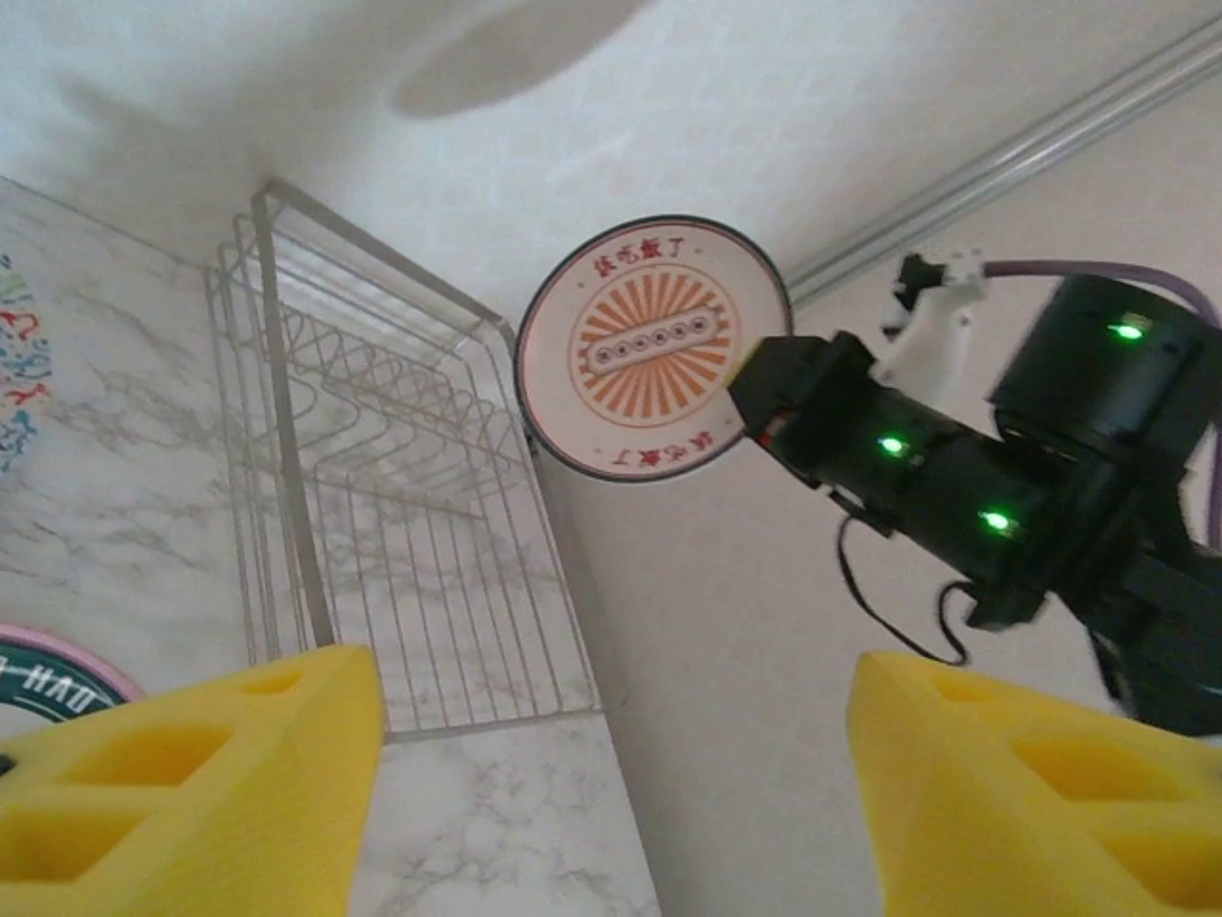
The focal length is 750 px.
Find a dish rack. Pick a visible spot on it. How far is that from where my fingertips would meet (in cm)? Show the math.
Where the fingertips would meet: at (616, 688), depth ≈ 9.5 cm
Dish rack: at (392, 530), depth ≈ 64.9 cm
Ahead = object depth - fingertip depth = 64.9 - 9.5 = 55.4 cm
Right of the fingertips ≈ -18.9 cm
Down from the fingertips ≈ 3.5 cm
Distance = √(ahead² + right² + down²) = √(55.4² + (-18.9)² + 3.5²) = 58.6 cm
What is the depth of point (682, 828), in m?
0.79
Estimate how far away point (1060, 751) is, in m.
0.07
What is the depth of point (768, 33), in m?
0.55
